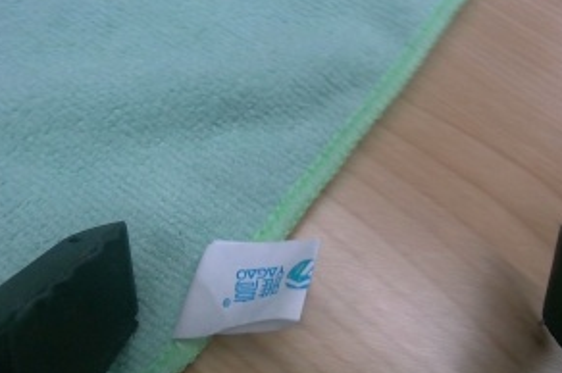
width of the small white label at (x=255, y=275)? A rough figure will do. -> 3 cm
